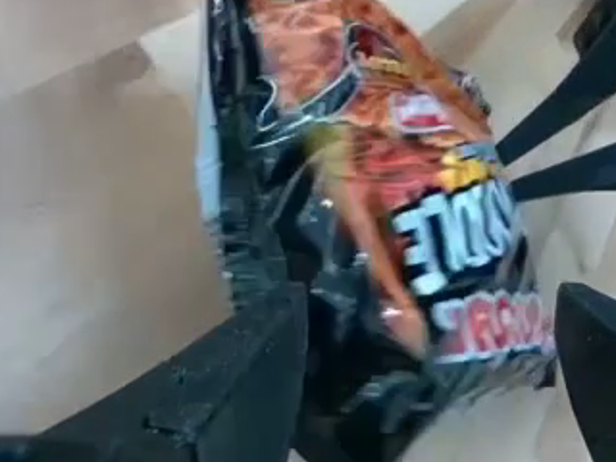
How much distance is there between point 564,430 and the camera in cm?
22.0

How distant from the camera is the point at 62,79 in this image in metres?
0.145

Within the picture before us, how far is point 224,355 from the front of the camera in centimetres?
7.9

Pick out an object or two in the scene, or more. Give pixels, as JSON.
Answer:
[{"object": "packet", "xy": [372, 137]}]

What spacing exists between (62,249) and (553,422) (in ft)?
0.571

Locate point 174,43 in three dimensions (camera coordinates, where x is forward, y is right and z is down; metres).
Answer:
(0.167, -0.035, -0.050)

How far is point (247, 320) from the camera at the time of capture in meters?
0.091

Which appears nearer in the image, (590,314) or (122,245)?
(590,314)

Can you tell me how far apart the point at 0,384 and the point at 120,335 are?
2.3cm

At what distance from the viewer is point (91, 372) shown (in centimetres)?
13.1

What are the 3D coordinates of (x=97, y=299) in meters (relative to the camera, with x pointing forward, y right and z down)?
(0.136, -0.043, 0.014)

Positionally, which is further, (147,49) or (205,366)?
(147,49)

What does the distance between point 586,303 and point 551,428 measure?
14.5cm

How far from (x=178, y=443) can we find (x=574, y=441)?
0.204 metres

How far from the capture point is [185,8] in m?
0.173

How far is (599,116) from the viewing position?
32.1 cm

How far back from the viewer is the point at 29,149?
0.137 metres
